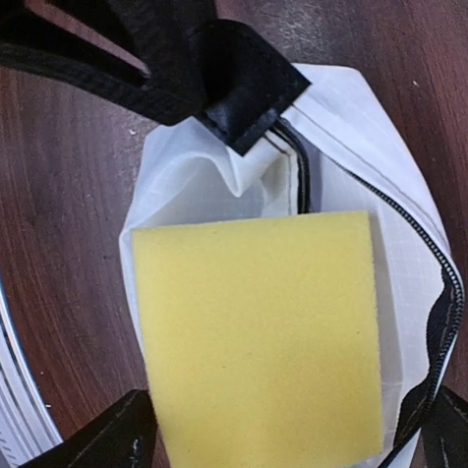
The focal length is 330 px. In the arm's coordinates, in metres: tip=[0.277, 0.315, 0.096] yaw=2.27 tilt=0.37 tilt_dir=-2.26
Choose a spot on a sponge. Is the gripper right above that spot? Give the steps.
Sponge: at (257, 309)
Going straight down, the gripper lands at: (288, 412)
Gap right in the picture ≈ -0.007 m
Gap up in the picture ≈ 0.036 m
Picture right, in the arm's axes = (cos(yaw), sin(yaw)) = (cos(2.27), sin(2.27)) = (-0.644, 0.765)
Picture up, in the arm's axes = (-sin(yaw), cos(yaw)) = (-0.765, -0.644)
Move = gap right · picture right + gap up · picture up = -0.007 · (-0.644, 0.765) + 0.036 · (-0.765, -0.644) = (-0.023, -0.029) m
Goal = tip + move = (0.277, 0.315) + (-0.023, -0.029) = (0.254, 0.286) m
Length of the move = √((-0.023)² + (-0.029)²) = 0.037 m
Lined up (within 0.02 m)? 0.037 ≥ 0.02, so no
